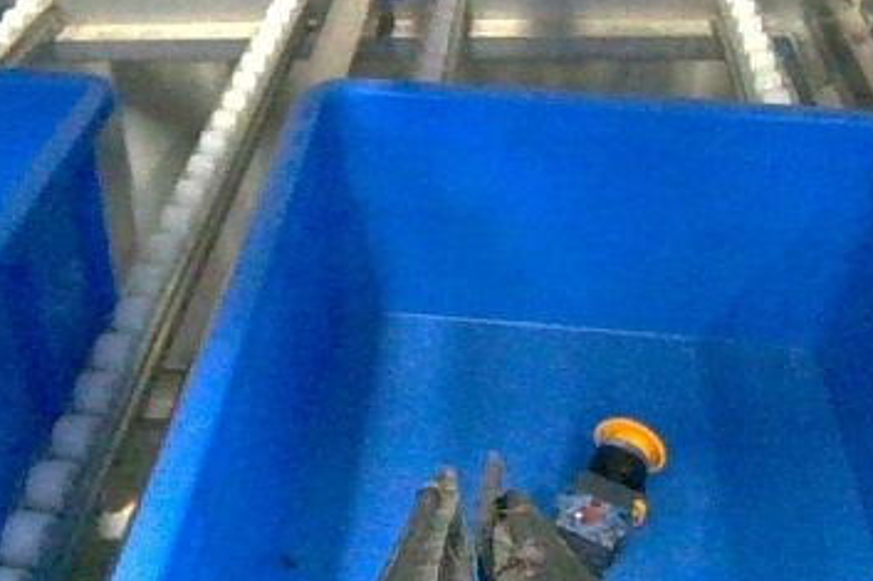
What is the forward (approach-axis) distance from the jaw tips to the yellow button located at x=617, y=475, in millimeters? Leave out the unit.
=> 331
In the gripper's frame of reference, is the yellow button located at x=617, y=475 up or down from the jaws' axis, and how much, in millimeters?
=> 273 down
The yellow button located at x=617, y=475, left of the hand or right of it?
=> right
